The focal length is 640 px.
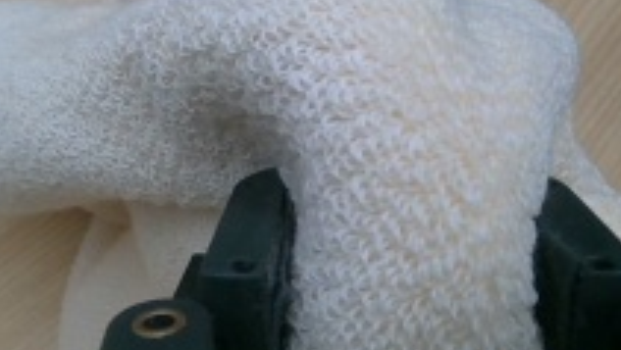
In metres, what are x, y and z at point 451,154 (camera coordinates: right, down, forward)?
(0.019, -0.003, 0.084)

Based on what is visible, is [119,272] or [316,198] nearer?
[316,198]

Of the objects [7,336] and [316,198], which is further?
[7,336]

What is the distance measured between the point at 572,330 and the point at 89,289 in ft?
0.628

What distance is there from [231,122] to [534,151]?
45mm

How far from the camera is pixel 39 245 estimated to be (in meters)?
0.240

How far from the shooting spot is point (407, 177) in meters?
0.083

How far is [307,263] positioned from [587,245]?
0.036m

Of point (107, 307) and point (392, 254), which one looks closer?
point (392, 254)

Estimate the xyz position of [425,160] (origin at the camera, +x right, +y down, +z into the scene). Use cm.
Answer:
(1.5, -0.2, 8.4)

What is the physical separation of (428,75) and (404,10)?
0.033 ft

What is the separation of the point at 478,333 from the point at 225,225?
36 mm

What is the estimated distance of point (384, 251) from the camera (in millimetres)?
82

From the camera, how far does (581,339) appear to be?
7.5 centimetres

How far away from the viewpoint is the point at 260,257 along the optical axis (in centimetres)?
7.8

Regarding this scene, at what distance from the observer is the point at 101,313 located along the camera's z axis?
0.736 feet

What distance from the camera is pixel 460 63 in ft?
0.292

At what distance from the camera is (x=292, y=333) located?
0.084 metres

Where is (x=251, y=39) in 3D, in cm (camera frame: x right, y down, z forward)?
(-0.8, -1.9, 8.9)

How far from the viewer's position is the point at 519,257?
0.266ft
